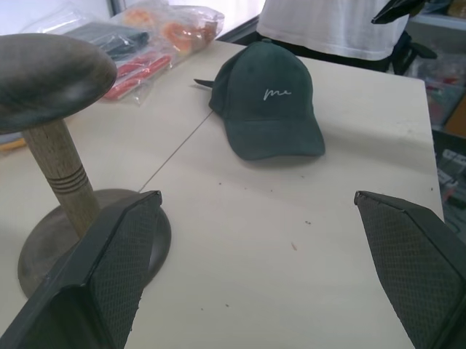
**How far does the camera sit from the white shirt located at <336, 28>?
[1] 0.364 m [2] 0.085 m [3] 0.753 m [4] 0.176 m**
[3]

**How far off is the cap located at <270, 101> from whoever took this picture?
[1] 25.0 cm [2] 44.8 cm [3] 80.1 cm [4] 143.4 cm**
[2]

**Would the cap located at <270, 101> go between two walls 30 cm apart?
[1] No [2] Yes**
[2]

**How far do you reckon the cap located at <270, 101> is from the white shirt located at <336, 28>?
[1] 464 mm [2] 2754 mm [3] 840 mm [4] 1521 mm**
[1]

